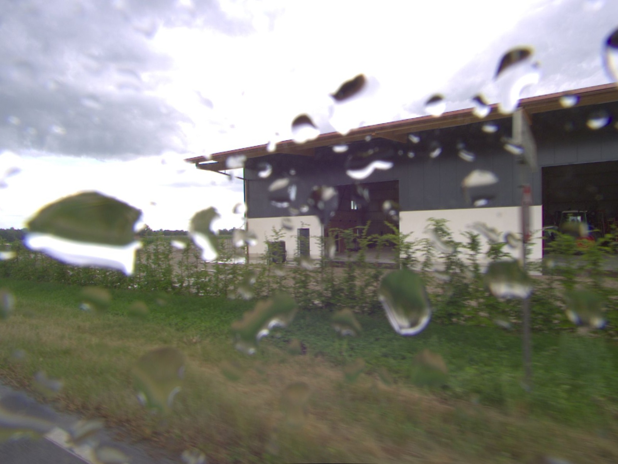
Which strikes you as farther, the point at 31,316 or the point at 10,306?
the point at 10,306

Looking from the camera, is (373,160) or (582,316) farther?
(373,160)

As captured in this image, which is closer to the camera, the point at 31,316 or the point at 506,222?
the point at 31,316

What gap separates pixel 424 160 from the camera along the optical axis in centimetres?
2323

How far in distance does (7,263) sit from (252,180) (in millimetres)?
17130

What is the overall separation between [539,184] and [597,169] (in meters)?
22.5

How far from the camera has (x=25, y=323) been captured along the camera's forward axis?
23.4 ft

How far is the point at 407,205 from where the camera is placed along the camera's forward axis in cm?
2386

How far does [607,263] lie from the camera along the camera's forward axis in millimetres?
5354

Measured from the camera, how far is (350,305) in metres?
7.70

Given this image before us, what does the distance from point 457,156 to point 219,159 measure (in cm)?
1546

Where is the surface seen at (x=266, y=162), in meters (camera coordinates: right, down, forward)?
(-3.31, -5.27, 30.38)

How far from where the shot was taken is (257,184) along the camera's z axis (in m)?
31.0

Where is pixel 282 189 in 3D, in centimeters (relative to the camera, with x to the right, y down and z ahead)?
(-197, -314, 2950)

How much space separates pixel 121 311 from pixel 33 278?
29.7 feet

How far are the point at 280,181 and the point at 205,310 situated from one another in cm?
2127

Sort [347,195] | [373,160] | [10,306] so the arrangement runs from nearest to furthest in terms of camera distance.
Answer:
[10,306] → [373,160] → [347,195]

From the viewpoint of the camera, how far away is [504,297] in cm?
625

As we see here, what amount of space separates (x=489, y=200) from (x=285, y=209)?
14.6m

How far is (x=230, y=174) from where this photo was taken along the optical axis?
29.9 m

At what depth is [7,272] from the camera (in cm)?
1781

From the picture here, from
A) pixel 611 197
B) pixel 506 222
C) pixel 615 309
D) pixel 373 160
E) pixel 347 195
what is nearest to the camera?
pixel 615 309

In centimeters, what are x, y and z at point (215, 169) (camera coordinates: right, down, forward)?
(-700, -452, 2895)
